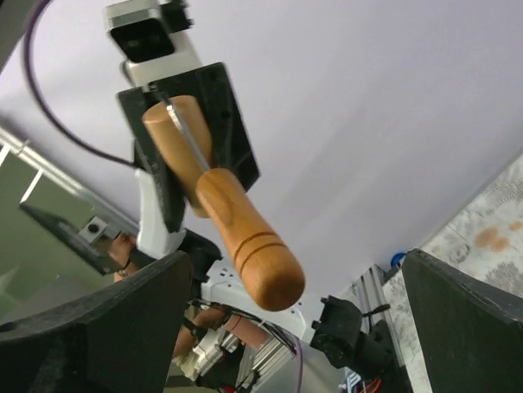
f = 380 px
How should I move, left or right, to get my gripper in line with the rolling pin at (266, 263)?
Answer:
That's left.
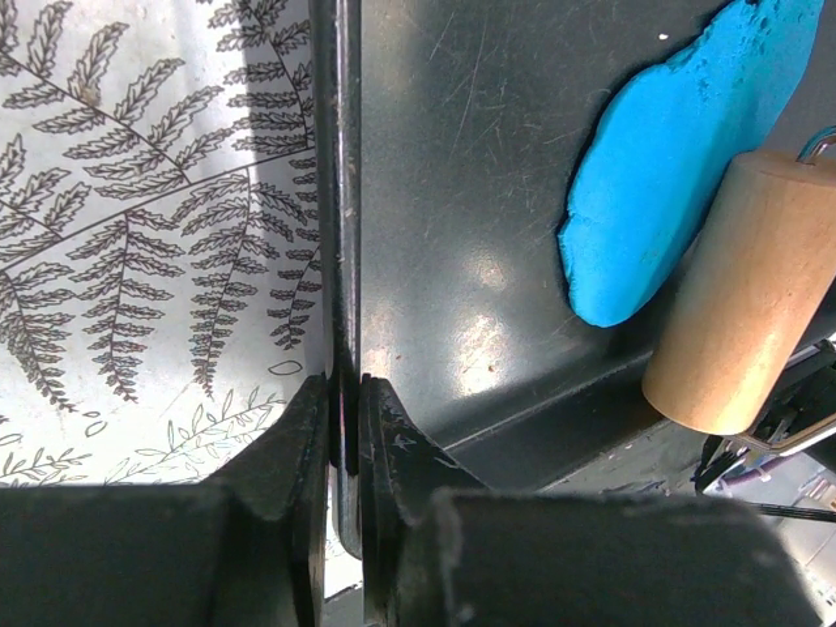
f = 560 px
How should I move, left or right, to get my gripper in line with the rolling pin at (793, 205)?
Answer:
That's right.
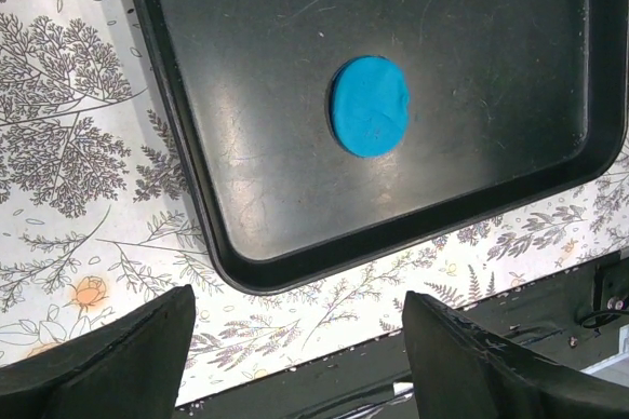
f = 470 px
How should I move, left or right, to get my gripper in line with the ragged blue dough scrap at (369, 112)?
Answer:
That's right.
